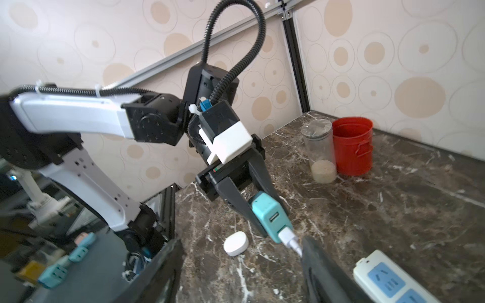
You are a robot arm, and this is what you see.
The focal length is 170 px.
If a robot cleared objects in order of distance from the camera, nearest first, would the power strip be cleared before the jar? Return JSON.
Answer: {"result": "yes"}
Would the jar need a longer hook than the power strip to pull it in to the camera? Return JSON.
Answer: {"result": "yes"}
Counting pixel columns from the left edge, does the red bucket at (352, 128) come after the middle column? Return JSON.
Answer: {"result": "yes"}
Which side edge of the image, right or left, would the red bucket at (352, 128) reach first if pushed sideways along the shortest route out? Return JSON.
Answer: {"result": "right"}
